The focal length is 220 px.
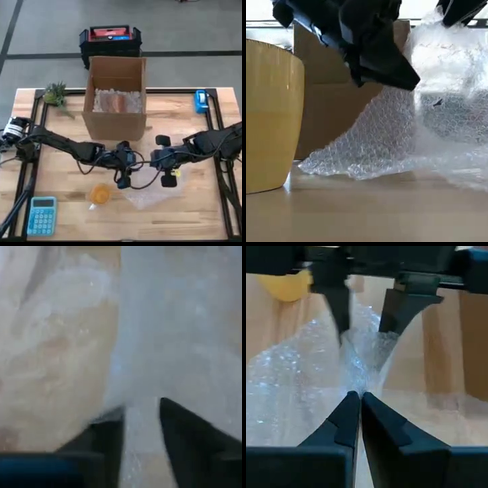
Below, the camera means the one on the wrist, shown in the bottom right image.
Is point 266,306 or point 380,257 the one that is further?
point 266,306

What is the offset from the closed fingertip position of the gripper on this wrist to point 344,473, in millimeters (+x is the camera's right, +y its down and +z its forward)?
(-3, -1, -74)

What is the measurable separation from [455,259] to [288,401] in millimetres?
228

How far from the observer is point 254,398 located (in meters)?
0.261

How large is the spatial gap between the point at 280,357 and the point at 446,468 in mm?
275

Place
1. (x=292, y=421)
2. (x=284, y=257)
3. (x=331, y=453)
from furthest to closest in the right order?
(x=292, y=421) > (x=284, y=257) > (x=331, y=453)

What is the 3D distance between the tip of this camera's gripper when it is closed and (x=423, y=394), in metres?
0.200

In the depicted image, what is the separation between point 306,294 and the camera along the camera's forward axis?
12.03 inches

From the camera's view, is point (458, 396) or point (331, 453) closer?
point (331, 453)

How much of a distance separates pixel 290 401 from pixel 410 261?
0.687 feet

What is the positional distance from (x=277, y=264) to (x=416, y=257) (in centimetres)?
8.7

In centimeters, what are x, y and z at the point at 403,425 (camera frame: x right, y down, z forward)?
(1.2, 1.9, 7.2)

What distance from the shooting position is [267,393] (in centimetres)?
26.5

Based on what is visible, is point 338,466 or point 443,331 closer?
point 338,466

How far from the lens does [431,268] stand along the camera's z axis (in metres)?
0.138

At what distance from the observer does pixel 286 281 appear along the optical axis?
0.272 meters

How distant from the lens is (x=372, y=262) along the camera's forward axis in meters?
0.137

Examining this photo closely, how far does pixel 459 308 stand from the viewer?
0.332 m

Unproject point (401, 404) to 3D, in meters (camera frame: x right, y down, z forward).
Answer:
(0.044, 0.048, 0.287)

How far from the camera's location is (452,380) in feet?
0.999

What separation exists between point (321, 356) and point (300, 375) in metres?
0.037

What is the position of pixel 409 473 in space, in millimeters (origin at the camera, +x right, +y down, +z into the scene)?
(10, 25, 51)

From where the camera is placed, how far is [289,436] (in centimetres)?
25.7

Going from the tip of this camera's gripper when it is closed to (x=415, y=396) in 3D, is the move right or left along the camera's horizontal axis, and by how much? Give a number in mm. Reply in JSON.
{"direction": "right", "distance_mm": 63}

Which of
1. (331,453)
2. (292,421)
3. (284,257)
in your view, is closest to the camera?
(331,453)

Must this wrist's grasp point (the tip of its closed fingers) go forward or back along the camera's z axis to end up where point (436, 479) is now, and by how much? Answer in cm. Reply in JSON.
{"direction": "back", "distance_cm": 6.9}

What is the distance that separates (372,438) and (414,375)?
226 mm
